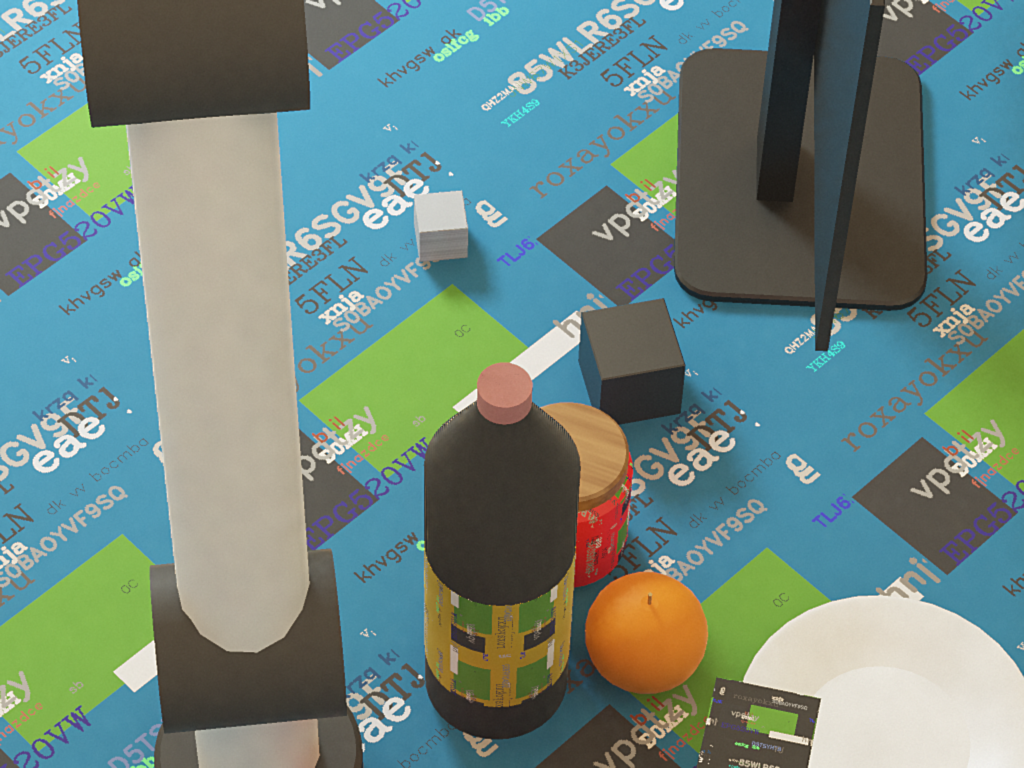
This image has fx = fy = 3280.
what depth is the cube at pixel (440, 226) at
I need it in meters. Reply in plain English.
The estimated depth of the cube at pixel (440, 226) from the camera is 2.19 m.
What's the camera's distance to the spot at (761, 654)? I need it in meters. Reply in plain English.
In this image, the depth of the spot at (761, 654) is roughly 2.01 m.
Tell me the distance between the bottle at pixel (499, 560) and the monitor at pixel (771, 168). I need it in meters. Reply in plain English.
The bottle at pixel (499, 560) and the monitor at pixel (771, 168) are 0.48 m apart.
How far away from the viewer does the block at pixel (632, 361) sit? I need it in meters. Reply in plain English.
Looking through the camera, the block at pixel (632, 361) is about 2.10 m away.
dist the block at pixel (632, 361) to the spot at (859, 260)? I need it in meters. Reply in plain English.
Going straight from the block at pixel (632, 361) to the spot at (859, 260) covers 0.20 m.
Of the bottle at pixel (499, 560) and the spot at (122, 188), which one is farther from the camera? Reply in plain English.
Seen from the camera, of the spot at (122, 188) and the bottle at pixel (499, 560) the further one is the spot at (122, 188).
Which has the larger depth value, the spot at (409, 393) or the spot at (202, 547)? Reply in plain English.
Of the two, the spot at (409, 393) and the spot at (202, 547), the farther is the spot at (409, 393).
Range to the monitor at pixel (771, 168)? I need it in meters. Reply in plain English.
The camera is separated from the monitor at pixel (771, 168) by 2.21 m.
